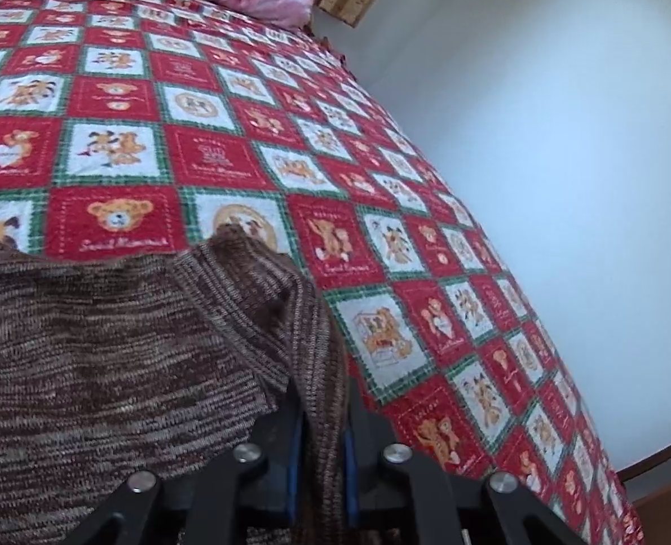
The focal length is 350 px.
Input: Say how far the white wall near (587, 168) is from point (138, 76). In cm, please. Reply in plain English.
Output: From the white wall near (587, 168) to point (138, 76) it is 149 centimetres.
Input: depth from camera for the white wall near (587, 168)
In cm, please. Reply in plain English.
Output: The camera sees the white wall near (587, 168) at a depth of 109 centimetres.
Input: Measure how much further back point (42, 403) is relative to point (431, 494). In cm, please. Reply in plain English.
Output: Measured from the camera, point (42, 403) sits behind point (431, 494) by 3 centimetres.
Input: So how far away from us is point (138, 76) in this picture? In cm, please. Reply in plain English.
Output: The z-distance from the camera to point (138, 76) is 29 centimetres.
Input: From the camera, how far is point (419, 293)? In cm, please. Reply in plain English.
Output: Relative to the camera, point (419, 293) sits at a depth of 35 centimetres.
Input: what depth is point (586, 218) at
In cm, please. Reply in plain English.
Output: The picture puts point (586, 218) at a depth of 110 centimetres.
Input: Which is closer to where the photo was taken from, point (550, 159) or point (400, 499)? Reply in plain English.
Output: Between point (550, 159) and point (400, 499), the one more in the foreground is point (400, 499).
